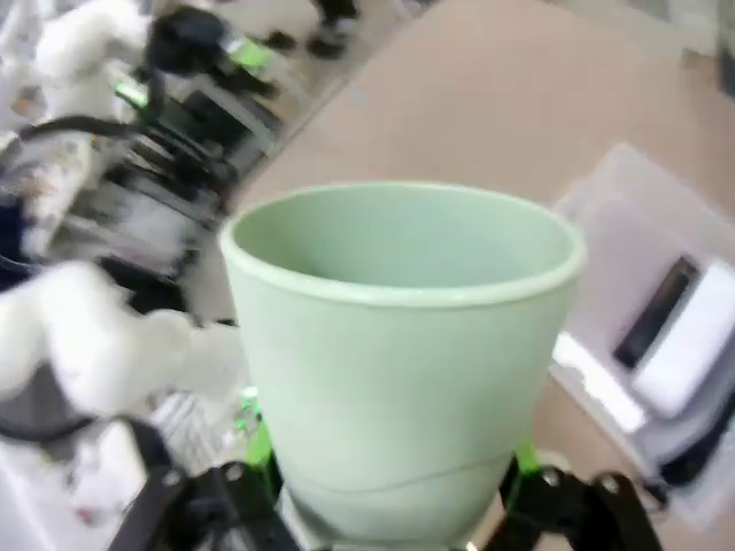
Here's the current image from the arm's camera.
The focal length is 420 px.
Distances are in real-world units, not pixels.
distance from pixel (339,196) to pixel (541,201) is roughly 14.5 inches
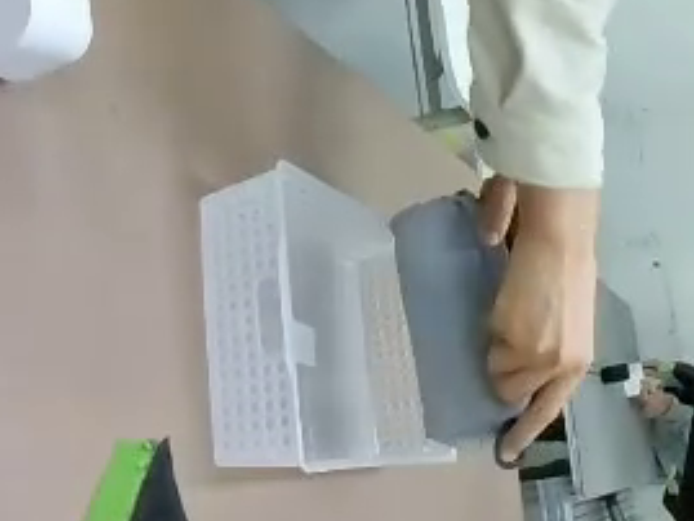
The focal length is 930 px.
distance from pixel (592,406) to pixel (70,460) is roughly 76.6 inches
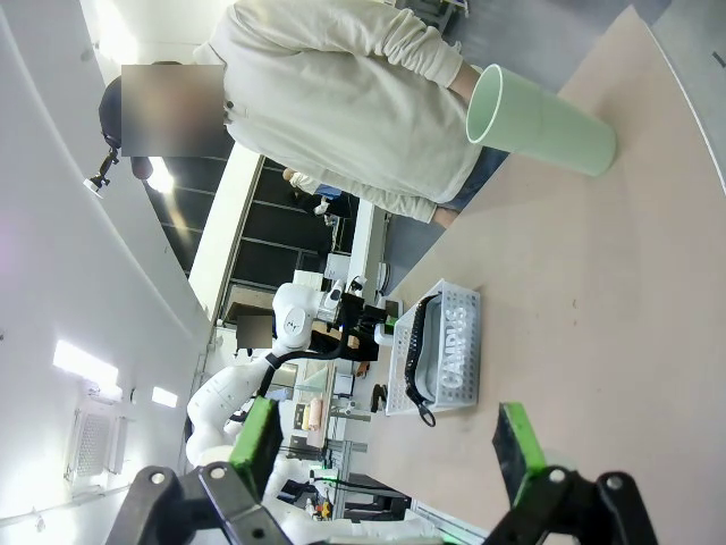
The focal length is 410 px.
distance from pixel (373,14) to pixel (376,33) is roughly 1.5 inches
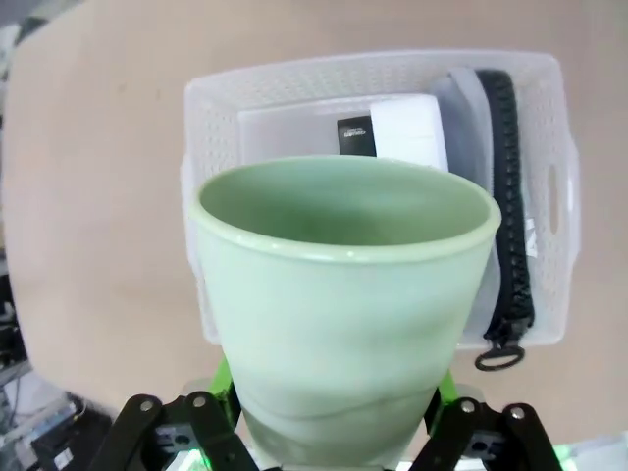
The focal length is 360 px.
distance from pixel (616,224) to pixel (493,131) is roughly 6.3 inches
